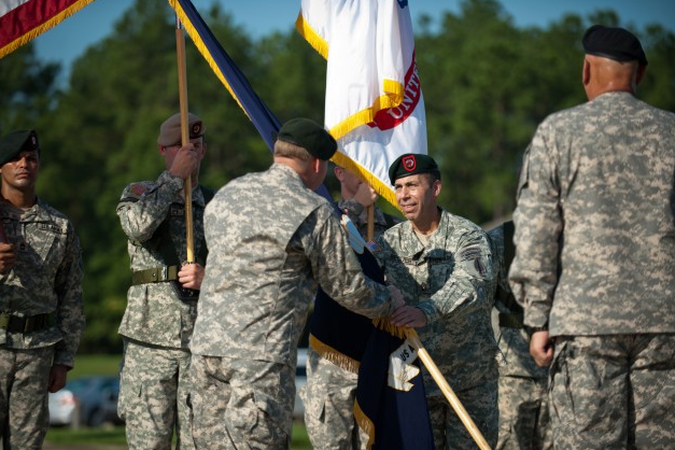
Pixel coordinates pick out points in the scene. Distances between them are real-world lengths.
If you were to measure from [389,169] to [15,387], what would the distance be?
10.00 feet

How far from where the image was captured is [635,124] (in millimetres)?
11031

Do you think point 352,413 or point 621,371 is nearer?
point 621,371

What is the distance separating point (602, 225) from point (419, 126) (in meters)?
7.02

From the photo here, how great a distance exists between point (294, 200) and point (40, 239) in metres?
4.04

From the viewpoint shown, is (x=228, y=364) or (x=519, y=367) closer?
(x=228, y=364)

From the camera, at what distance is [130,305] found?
629 inches

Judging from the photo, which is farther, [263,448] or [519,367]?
[519,367]

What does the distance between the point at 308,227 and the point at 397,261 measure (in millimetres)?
3400

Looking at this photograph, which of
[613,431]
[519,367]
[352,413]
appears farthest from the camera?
[519,367]

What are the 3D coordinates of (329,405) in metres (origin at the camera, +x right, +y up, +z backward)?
(-0.05, -1.19, -15.24)

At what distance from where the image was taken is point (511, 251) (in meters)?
17.8

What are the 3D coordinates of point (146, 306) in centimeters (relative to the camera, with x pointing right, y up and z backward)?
(-131, -56, -1580)

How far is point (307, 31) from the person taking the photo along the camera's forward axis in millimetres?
18391

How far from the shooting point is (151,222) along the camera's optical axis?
15289 mm

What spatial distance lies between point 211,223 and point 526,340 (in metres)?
5.93

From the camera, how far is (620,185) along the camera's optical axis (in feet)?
35.9

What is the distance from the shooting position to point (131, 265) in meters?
16.2

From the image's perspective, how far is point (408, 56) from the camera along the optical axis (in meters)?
17.7

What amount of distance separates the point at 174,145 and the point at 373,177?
66.7 inches

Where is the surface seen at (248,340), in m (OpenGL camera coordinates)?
(-0.48, -0.62, -12.29)

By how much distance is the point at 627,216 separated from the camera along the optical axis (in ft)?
35.8

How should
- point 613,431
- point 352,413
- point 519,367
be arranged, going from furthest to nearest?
point 519,367
point 352,413
point 613,431
